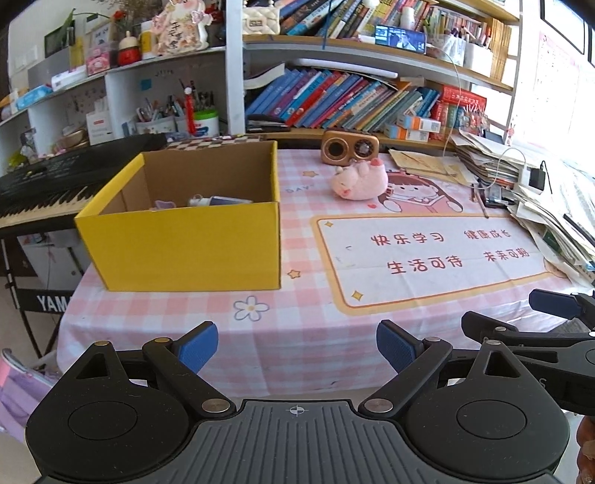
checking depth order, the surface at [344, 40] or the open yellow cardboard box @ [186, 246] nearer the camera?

the open yellow cardboard box @ [186, 246]

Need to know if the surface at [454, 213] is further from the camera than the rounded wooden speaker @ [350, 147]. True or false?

false

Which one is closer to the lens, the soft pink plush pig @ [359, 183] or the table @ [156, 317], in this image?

the table

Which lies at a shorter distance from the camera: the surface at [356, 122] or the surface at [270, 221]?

the surface at [270, 221]

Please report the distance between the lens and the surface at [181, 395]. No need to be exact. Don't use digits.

six centimetres

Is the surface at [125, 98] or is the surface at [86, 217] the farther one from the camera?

the surface at [125, 98]

